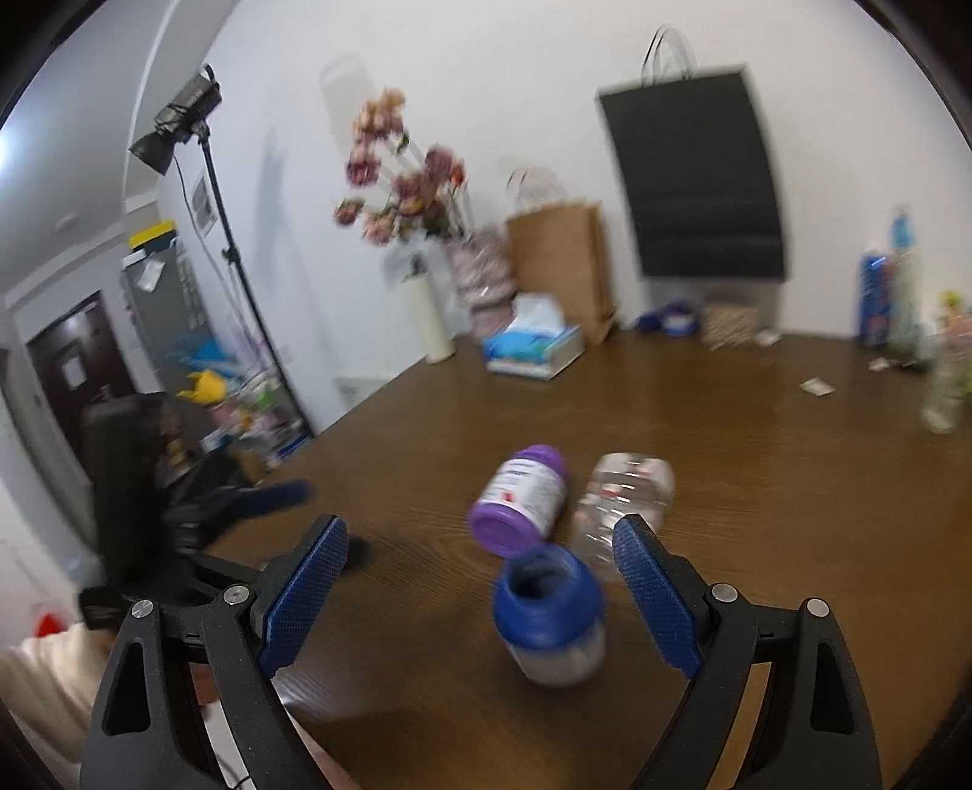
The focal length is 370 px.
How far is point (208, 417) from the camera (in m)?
2.217
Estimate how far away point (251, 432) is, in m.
1.809
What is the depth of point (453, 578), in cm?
30.4
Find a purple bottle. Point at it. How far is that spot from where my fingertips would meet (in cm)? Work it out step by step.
Where the fingertips would meet: pixel (482, 515), depth ≈ 12.9 cm
Purple bottle: pixel (514, 514), depth ≈ 27.6 cm
Forward = object depth - fingertip depth = 27.6 - 12.9 = 14.7 cm
Right of the fingertips ≈ 2.6 cm
Down from the fingertips ≈ 4.1 cm
Straight-line distance = √(forward² + right² + down²) = √(14.7² + 2.6² + 4.1²) = 15.5 cm
